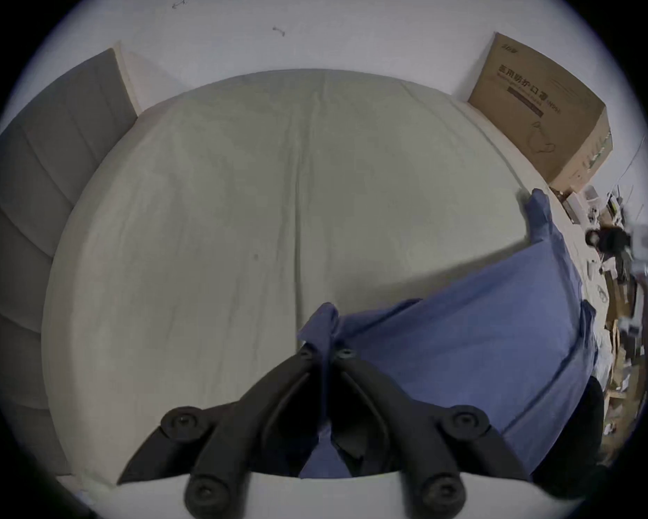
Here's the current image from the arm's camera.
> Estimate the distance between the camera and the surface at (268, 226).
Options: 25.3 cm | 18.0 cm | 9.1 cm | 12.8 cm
18.0 cm
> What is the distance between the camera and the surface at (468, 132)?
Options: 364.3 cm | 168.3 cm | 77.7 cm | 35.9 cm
35.9 cm
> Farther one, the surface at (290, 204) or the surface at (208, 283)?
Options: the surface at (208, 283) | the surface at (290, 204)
the surface at (290, 204)
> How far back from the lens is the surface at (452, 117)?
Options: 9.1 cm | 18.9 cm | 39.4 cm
39.4 cm
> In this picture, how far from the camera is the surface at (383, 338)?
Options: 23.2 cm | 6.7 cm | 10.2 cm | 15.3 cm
15.3 cm
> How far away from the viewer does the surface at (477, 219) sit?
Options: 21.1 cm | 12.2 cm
21.1 cm
